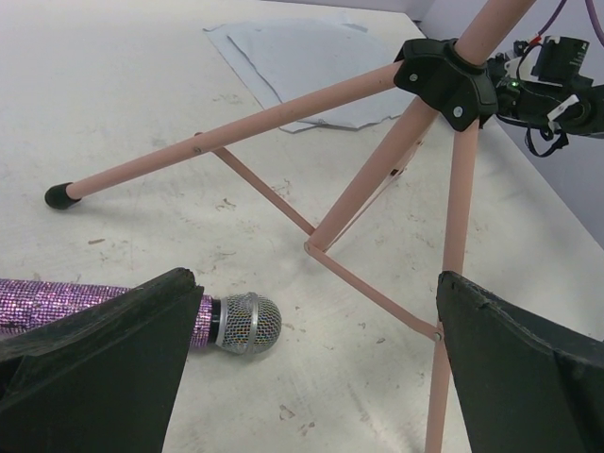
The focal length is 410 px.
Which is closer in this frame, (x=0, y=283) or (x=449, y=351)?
(x=449, y=351)

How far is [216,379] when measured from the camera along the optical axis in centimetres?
33.1

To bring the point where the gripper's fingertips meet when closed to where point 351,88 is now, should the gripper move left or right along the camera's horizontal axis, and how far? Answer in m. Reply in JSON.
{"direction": "right", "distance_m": 0.023}

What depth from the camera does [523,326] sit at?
0.09m

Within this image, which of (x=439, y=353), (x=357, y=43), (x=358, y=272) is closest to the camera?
(x=439, y=353)

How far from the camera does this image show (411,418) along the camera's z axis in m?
0.37

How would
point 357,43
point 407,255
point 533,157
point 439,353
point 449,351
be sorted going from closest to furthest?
point 449,351, point 439,353, point 407,255, point 357,43, point 533,157

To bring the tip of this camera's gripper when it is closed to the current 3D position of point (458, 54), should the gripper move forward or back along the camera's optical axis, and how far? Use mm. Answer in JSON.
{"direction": "forward", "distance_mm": 65}

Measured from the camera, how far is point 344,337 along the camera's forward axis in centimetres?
39.3

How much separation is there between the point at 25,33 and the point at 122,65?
9.5 centimetres

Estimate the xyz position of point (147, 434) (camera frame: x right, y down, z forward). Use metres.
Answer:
(-0.041, 0.056, 0.112)

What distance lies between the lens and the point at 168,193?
40.8cm

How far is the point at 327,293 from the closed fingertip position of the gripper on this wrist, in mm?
270

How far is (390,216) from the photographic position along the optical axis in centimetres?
50.7

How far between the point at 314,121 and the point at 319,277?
226 millimetres

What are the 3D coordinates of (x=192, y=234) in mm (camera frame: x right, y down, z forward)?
(-102, 8, 394)

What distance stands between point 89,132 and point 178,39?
0.20 m

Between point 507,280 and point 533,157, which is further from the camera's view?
point 533,157

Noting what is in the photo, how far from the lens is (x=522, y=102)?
55.5 cm

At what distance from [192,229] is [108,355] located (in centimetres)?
31.1

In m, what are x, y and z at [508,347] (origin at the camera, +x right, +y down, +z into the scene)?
(0.045, 0.026, 0.085)

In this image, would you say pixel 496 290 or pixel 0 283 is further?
pixel 496 290

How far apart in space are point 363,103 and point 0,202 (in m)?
0.46

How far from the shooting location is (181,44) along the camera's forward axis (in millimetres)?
531

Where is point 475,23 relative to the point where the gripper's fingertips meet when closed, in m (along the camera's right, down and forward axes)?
(0.085, -0.124, 0.057)

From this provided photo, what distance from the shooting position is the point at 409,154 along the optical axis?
282 mm

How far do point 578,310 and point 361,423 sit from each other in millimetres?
395
